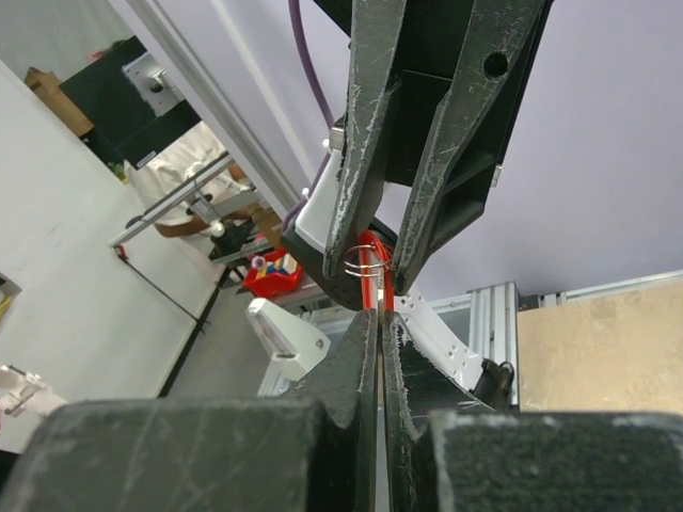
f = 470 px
farther from lens, the spot at x=98, y=160 or the spot at x=593, y=212 = The spot at x=98, y=160
range delta the spot at x=232, y=369 minus the spot at x=522, y=329 = 71 inches
the spot at x=655, y=73 depth estimate = 23 inches
the spot at x=626, y=353 z-depth = 27 inches
range the spot at x=522, y=329 to the spot at x=593, y=212 = 9 inches
